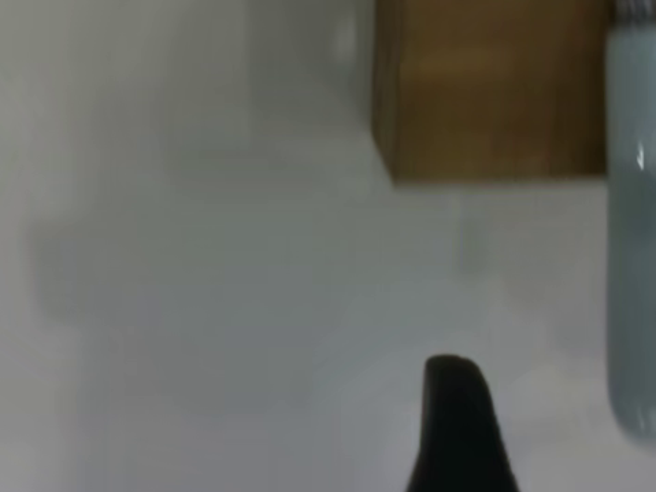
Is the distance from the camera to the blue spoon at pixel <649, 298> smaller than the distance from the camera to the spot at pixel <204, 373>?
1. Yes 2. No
1
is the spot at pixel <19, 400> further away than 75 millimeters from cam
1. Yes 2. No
1
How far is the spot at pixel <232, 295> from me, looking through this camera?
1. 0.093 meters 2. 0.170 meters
2
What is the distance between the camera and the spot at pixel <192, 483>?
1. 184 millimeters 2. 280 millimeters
1
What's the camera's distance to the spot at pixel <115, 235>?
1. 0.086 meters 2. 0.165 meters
2
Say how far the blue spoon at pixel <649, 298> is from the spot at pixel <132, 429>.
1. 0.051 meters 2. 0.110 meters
2
